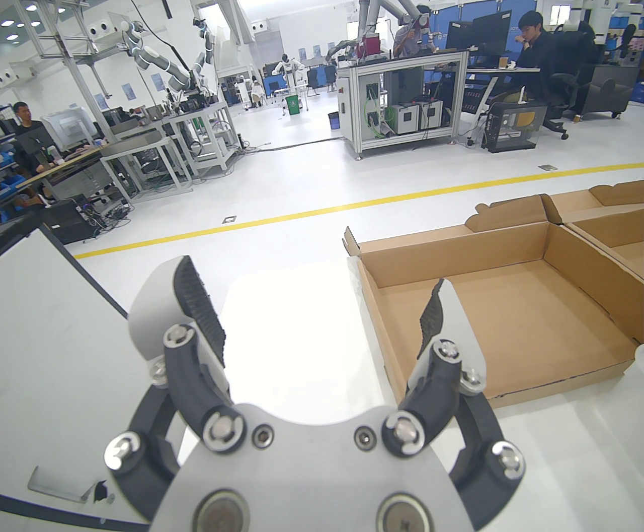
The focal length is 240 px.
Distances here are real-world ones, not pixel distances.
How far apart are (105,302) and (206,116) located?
339.3 centimetres

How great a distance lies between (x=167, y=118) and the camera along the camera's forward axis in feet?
9.907

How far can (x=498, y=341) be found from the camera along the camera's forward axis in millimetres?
294

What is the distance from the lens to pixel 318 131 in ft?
14.038

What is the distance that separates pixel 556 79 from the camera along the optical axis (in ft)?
7.507

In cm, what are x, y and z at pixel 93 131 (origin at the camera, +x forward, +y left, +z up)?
(302.7, 298.9, 185.9)

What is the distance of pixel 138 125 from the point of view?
10.746 ft

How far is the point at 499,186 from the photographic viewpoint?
1.920 m

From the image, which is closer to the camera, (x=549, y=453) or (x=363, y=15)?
(x=549, y=453)

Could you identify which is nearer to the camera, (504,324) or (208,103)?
(504,324)

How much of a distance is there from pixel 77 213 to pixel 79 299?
282.1cm

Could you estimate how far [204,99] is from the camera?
10.466 ft

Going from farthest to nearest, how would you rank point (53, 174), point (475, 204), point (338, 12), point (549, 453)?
point (338, 12) > point (53, 174) > point (475, 204) > point (549, 453)

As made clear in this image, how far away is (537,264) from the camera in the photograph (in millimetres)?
380

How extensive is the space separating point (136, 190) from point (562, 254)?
14.592 ft

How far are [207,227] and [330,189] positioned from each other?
124.5cm

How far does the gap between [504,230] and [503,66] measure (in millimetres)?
3179

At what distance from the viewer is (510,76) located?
2.392 meters

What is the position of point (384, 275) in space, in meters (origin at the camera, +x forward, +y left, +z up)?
(0.396, -0.117, -0.011)

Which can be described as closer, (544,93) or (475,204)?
(475,204)

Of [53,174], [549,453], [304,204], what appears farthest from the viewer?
[53,174]

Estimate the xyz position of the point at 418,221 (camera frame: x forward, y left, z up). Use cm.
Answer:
(174.7, -76.5, 34.9)

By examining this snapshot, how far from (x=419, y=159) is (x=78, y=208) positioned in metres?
3.619
